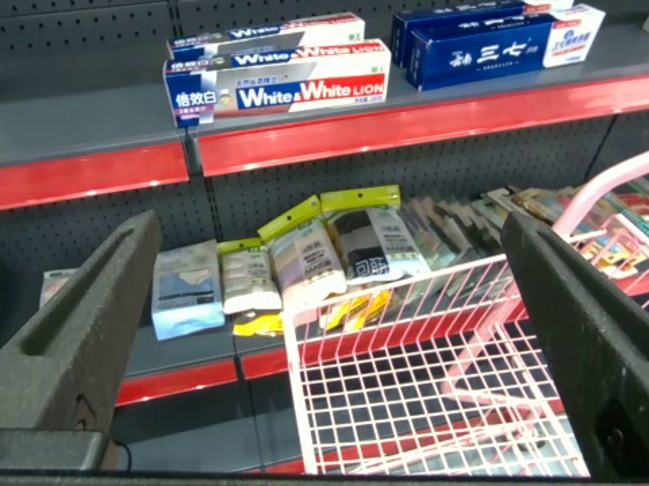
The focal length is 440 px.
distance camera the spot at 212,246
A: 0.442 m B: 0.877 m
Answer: B
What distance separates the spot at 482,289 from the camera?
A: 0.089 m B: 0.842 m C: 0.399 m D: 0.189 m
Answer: B
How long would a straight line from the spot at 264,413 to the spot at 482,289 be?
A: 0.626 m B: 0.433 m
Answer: A
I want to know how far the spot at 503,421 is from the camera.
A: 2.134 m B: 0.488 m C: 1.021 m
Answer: C
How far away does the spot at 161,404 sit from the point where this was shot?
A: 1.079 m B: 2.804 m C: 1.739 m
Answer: A
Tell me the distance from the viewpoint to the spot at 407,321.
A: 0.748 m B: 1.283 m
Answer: A
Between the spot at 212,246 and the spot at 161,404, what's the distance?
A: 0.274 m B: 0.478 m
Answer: B
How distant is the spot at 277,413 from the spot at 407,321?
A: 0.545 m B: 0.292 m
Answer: A
